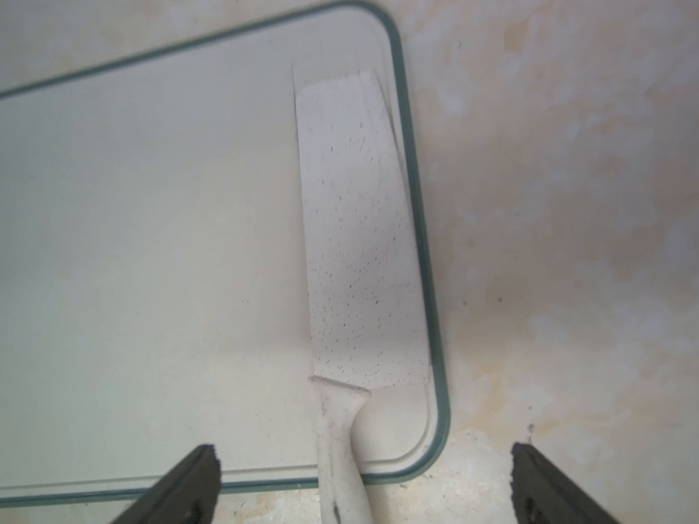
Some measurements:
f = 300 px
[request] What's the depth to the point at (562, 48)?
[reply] About 17.3 cm.
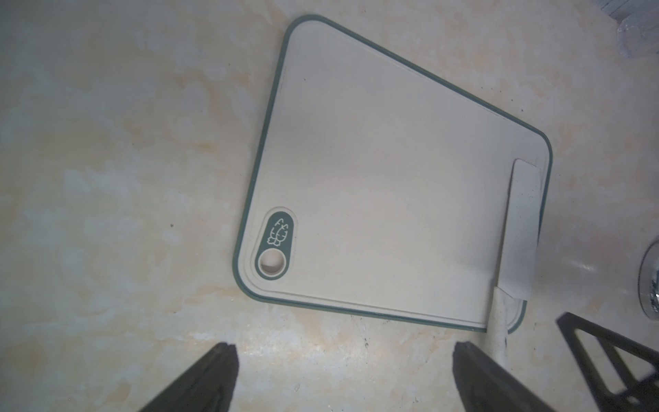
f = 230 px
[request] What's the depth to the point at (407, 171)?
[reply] About 28.2 cm.
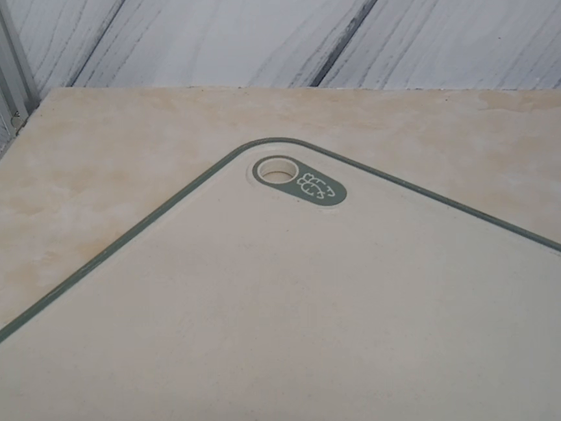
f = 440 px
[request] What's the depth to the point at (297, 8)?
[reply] About 36.5 cm.
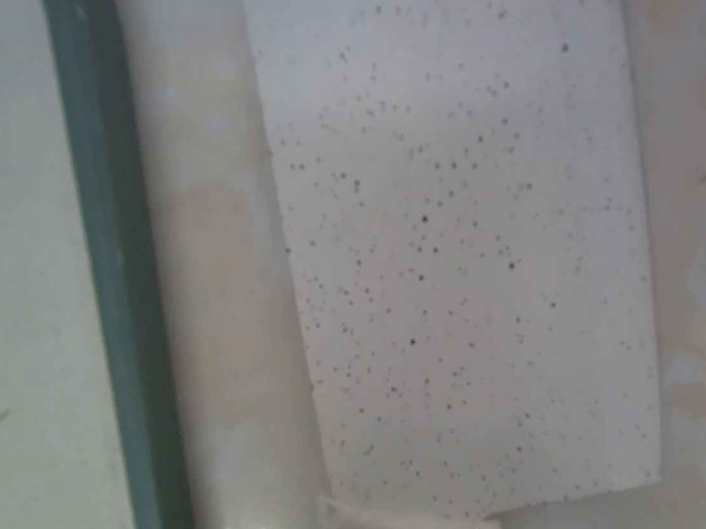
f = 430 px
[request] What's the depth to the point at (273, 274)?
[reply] About 9.1 cm.
